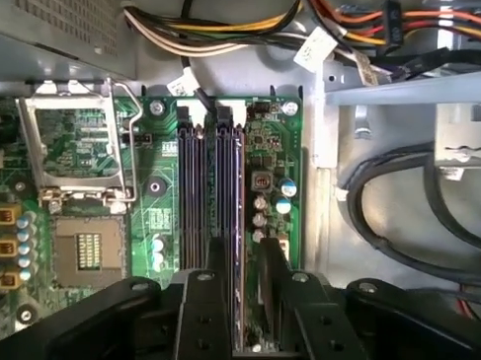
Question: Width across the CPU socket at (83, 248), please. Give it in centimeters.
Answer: 4

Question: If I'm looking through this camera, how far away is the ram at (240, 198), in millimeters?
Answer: 200

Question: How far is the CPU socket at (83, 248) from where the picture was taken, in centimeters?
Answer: 22

